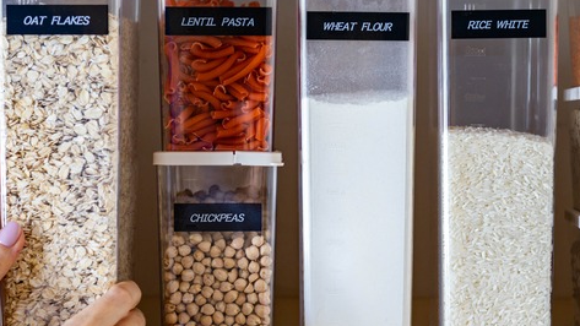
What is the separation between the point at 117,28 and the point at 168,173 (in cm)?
16

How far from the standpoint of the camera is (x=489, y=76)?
872 millimetres

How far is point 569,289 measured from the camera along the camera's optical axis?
3.70ft

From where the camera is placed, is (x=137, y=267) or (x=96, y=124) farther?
(x=137, y=267)

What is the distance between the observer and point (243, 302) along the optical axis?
0.87 meters

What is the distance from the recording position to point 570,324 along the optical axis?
3.35ft

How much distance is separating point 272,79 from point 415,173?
0.18 meters

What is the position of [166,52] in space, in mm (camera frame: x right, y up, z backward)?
(-127, 113, -860)

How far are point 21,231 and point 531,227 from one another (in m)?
0.51

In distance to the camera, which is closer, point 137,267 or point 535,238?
point 535,238

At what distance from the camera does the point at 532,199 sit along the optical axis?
863 millimetres

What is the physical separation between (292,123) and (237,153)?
1.01 ft

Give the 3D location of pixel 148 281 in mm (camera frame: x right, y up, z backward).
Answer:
(-190, -160, -1125)

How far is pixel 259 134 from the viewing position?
87cm

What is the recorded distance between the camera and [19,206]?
0.80m

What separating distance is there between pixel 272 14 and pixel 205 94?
11cm

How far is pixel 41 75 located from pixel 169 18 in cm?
14

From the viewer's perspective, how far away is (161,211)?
0.88 m

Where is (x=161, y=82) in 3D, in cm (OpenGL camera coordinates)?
(-13, 8, -87)

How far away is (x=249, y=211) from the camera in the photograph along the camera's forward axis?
2.83ft

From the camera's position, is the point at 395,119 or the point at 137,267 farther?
the point at 137,267
